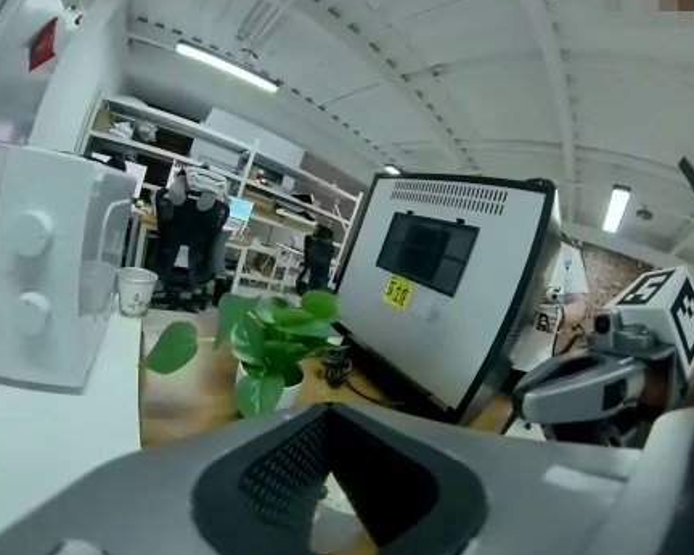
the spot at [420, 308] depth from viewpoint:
1.5 feet
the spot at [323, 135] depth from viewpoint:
12.4 feet
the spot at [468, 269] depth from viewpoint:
1.4 feet
